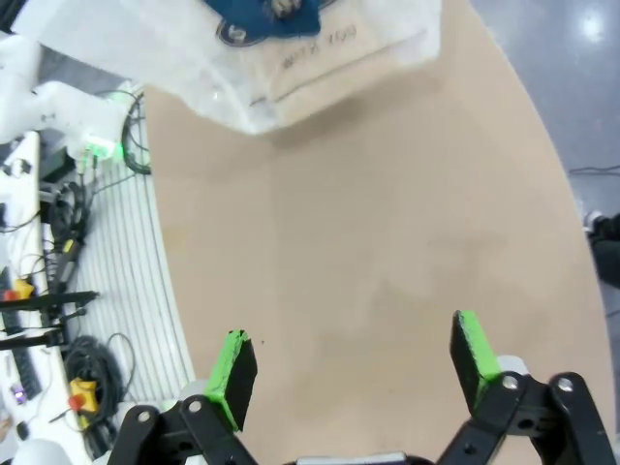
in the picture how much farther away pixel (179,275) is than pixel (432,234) Roughly 11 centimetres
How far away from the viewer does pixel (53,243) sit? Roughly 84 centimetres
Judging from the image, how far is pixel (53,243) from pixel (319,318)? Roughly 86 centimetres
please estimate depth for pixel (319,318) Roughly 46 centimetres
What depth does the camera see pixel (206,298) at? Roughly 51 centimetres
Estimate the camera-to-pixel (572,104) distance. Roughly 110 centimetres
